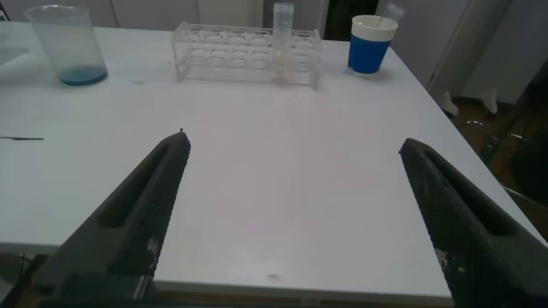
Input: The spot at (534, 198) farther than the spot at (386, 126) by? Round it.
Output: The spot at (534, 198) is farther by 86 centimetres.
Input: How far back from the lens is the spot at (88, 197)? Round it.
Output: Somewhere near 28 centimetres.
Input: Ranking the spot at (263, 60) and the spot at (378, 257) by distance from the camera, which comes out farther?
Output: Farther: the spot at (263, 60)
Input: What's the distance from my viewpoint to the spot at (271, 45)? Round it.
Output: Approximately 47 centimetres.
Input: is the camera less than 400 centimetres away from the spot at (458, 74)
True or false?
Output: true
